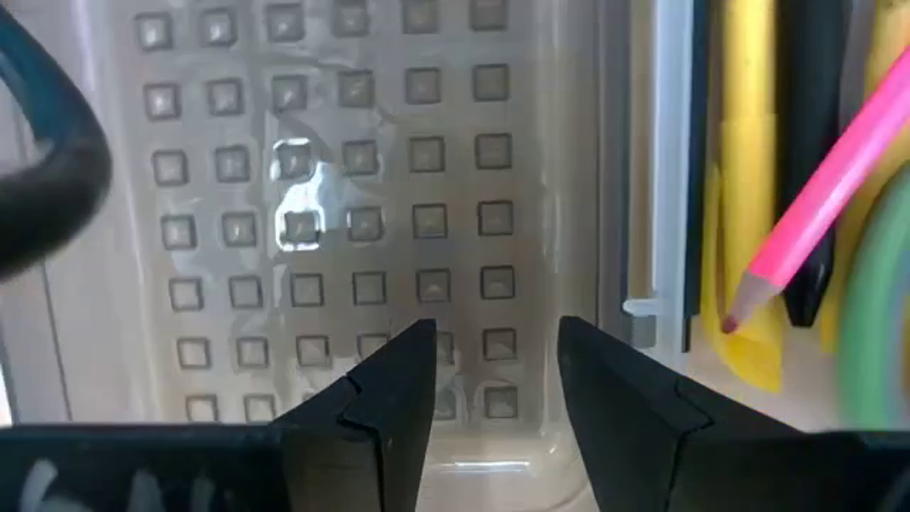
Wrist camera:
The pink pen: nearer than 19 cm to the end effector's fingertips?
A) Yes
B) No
A
